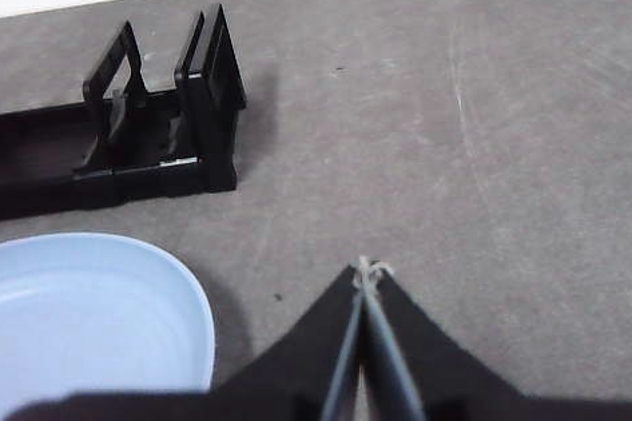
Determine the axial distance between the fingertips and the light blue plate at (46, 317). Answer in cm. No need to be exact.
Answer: About 14 centimeters.
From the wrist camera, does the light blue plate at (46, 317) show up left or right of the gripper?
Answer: From what I can see, left.
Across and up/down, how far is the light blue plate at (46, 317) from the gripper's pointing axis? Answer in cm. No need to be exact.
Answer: You'd move 16 centimeters left and 10 centimeters down.
